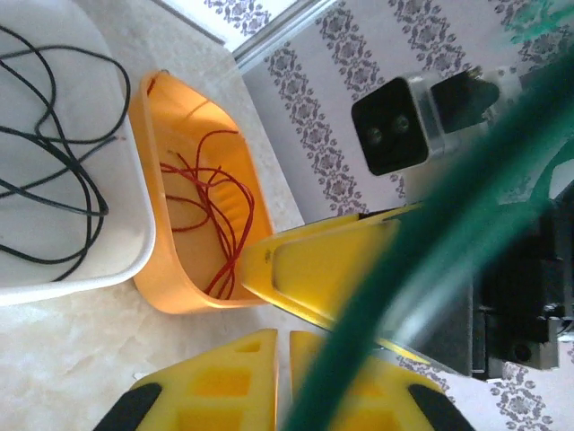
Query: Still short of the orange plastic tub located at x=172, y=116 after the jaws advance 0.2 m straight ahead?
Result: yes
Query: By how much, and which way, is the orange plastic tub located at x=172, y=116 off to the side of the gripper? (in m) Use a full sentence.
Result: The left/right displacement of the orange plastic tub located at x=172, y=116 relative to the tool tip is 0.129 m to the left.
